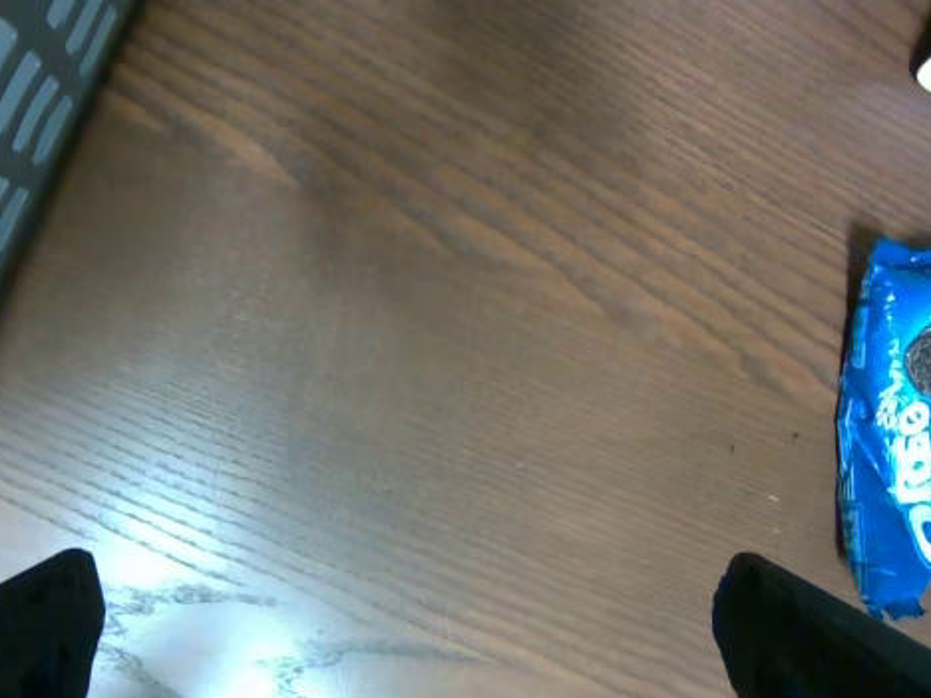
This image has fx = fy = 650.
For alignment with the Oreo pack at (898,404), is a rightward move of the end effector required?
Yes.
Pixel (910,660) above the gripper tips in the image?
No.
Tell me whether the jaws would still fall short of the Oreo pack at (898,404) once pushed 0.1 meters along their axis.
Yes.
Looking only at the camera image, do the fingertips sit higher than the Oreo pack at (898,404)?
No.
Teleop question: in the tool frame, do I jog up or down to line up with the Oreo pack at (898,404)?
Down.
